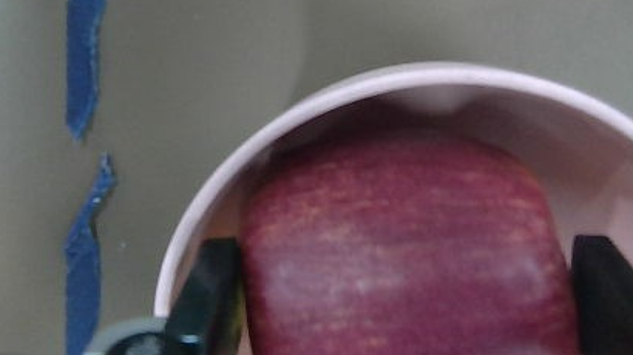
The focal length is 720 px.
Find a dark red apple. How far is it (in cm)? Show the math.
Pixel: (412, 317)
Endpoints: (249, 318), (570, 287)
Span in pixels = √((570 - 249)² + (318 - 287)²) = 322 px
Physical span ≈ 6.2 cm
Depth = focal length × physical span / span in pixels = 720 × 6.2 / 322 = 13.9 cm
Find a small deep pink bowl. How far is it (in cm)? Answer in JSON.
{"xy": [612, 178], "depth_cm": 19.0}
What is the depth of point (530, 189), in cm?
14.9
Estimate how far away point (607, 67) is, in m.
0.190
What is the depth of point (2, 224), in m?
0.197
